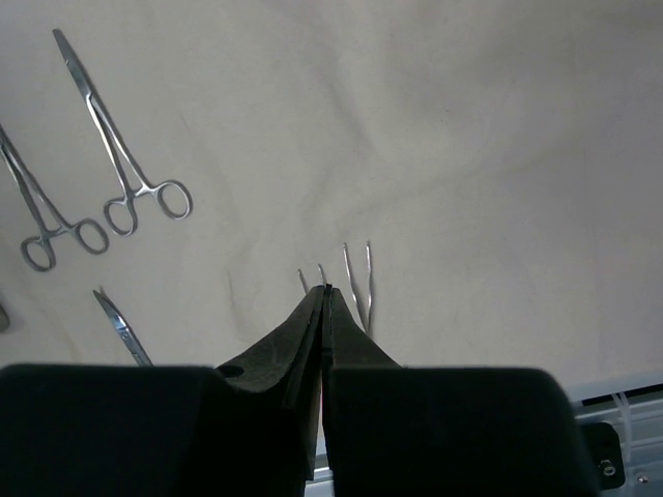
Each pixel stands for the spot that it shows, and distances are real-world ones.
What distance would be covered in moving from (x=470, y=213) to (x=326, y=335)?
21.1 cm

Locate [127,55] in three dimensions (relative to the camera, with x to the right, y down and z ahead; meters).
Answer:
(-0.137, -0.124, 0.261)

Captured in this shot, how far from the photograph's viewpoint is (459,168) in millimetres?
271

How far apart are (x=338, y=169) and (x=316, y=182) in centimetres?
1.8

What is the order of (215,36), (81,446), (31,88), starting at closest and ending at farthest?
(81,446)
(215,36)
(31,88)

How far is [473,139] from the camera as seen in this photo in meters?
0.26

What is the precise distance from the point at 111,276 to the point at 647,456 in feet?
1.56

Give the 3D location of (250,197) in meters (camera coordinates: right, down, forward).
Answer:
(-0.064, -0.035, 0.290)

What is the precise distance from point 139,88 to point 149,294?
157 mm

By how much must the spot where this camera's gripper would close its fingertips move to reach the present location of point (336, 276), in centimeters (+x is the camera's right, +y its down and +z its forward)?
(0.3, 0.4, 15.9)

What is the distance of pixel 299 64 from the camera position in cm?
25.5

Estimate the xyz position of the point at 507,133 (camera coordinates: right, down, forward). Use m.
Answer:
(0.108, -0.073, 0.261)

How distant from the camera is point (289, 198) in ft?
0.94

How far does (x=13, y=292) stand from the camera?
0.34m

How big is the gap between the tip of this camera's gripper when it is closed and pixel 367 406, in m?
0.12

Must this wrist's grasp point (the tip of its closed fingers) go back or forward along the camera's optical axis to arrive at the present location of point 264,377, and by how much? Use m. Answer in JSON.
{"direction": "back", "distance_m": 0.077}

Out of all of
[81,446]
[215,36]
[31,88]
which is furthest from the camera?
[31,88]

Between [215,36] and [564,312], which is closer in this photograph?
[215,36]

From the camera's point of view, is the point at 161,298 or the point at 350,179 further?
the point at 161,298

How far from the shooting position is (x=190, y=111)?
271mm

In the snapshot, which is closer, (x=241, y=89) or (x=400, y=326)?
(x=241, y=89)

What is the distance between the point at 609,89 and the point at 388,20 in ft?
0.47

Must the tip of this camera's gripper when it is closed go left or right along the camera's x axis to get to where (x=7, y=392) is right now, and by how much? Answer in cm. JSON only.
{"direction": "left", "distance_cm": 2.2}

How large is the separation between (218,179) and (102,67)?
0.10 meters

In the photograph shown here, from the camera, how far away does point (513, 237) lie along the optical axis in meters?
0.29

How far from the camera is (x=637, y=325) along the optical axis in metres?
0.30

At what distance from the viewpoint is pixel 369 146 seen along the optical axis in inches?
10.66
